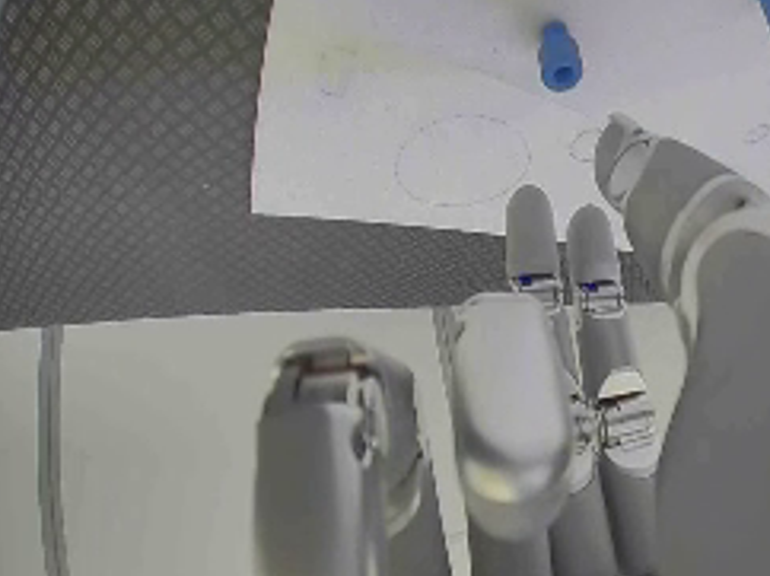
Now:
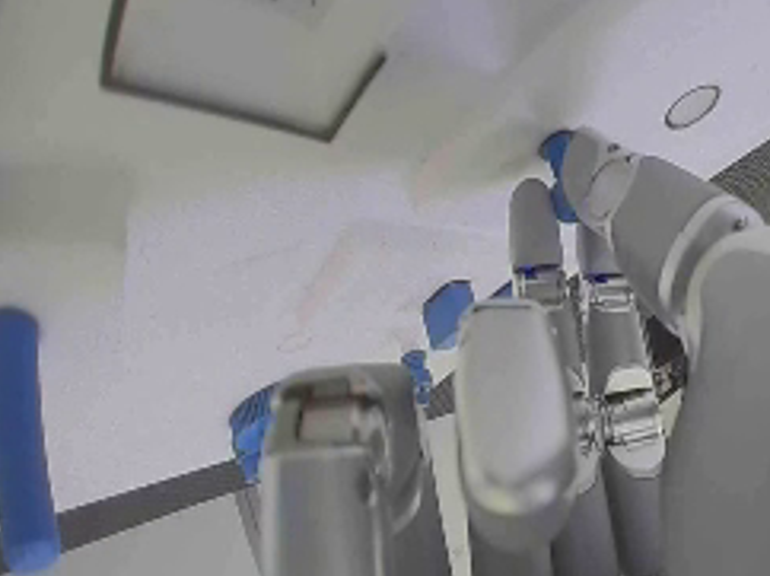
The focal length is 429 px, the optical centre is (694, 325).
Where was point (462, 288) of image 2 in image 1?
out of view
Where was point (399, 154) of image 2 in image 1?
out of view
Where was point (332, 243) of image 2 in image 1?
out of view
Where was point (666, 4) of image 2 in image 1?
out of view
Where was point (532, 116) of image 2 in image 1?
out of view
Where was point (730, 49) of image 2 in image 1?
out of view
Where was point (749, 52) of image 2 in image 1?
out of view
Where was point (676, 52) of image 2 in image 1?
out of view
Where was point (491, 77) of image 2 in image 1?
out of view
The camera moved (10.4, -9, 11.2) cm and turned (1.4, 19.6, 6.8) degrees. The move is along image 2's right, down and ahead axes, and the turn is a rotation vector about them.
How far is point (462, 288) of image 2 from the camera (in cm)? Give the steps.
Same point in image 1: out of view, so can't triangulate
Estimated depth ≈ 16.3 cm
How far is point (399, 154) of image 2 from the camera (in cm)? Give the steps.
Same point in image 1: out of view, so can't triangulate
Estimated depth ≈ 9.0 cm
